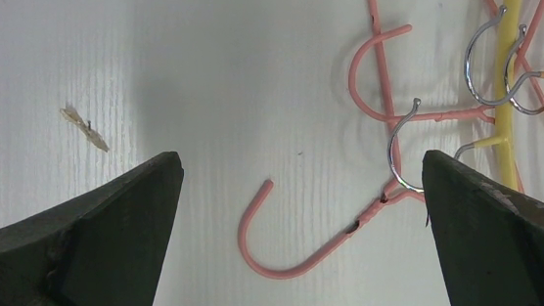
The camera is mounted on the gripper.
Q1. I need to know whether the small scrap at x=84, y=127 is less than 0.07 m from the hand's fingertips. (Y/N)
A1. N.

